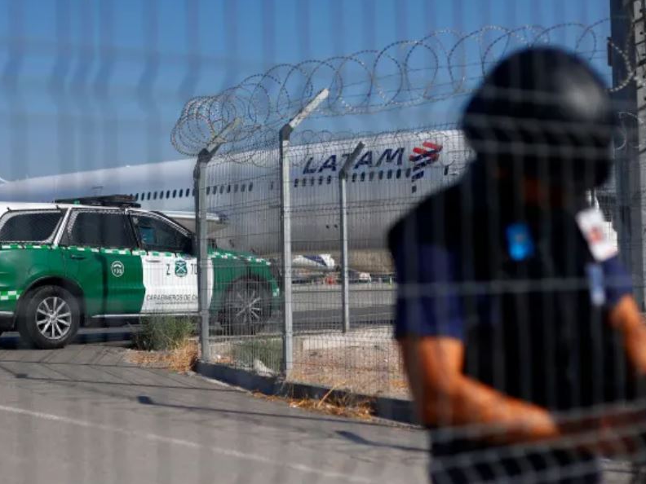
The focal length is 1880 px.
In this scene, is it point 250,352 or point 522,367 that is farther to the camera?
point 250,352

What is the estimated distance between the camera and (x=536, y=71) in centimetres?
438

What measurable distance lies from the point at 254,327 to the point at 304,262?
154cm

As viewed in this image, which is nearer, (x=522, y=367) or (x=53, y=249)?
(x=522, y=367)

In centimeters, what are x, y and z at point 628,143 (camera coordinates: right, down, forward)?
(223, -72, 1378)

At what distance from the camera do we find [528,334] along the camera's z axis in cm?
435

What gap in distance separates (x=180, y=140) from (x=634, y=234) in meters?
3.91

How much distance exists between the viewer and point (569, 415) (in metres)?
4.33

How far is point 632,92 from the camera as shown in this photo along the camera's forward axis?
16283mm

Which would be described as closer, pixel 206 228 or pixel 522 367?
pixel 522 367

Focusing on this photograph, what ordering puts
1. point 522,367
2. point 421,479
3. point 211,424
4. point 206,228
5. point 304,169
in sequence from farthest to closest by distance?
point 206,228
point 304,169
point 211,424
point 421,479
point 522,367

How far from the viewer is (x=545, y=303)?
4.34m

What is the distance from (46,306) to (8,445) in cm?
901

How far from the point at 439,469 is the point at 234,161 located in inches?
499

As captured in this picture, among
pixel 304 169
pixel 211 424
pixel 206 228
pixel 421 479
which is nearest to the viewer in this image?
pixel 421 479

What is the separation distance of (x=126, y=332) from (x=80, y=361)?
8.07m

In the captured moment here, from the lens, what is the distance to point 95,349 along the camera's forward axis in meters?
21.7

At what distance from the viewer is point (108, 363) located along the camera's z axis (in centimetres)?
1926

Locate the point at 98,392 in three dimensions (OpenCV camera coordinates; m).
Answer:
(-1.83, 1.23, 15.32)

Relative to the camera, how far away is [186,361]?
19.1m

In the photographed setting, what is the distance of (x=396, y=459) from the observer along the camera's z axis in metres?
11.0

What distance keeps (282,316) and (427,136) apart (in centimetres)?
501

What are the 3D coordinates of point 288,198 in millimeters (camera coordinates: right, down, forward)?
(-275, -346, 14951)
